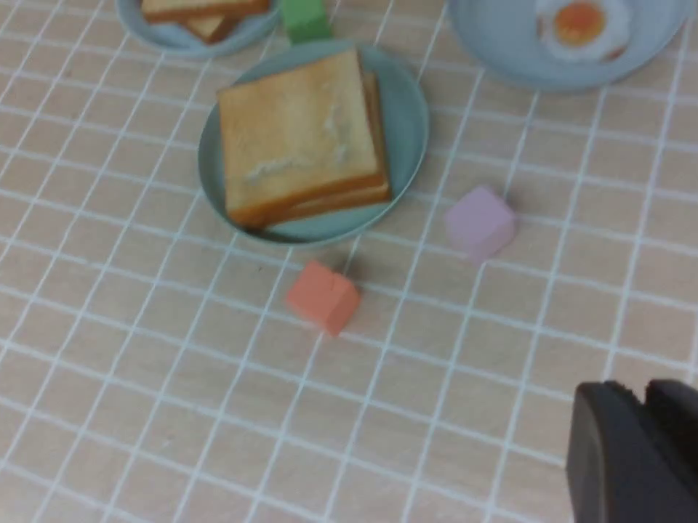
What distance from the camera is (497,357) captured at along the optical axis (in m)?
0.439

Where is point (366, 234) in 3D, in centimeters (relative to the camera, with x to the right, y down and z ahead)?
(1.3, -2.1, 50.0)

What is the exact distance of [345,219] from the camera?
1.657ft

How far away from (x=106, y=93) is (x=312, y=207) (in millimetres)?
254

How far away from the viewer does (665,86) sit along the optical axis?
49.3 cm

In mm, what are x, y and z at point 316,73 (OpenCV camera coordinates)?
(-25, -145, 512)

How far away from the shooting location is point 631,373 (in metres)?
0.416

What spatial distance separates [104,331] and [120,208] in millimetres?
108

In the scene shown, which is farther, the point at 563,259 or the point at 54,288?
the point at 54,288

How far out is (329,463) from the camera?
1.426ft

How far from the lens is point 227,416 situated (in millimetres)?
464

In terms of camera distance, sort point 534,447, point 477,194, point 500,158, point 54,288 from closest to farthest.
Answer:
point 534,447 → point 477,194 → point 500,158 → point 54,288

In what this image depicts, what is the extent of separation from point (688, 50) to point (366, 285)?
0.996 feet

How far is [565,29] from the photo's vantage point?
0.518m

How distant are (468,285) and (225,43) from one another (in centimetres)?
31.2

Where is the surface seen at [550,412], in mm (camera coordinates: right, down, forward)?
(129, 97, 418)

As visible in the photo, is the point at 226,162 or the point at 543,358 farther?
the point at 226,162

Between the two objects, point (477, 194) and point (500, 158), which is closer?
point (477, 194)

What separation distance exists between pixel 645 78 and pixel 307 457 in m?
0.375

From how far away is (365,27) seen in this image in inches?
22.91

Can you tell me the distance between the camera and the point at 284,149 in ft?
1.613

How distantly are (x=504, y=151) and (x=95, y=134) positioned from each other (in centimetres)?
36.1

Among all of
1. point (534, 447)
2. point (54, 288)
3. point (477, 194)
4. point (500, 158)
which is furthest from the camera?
point (54, 288)
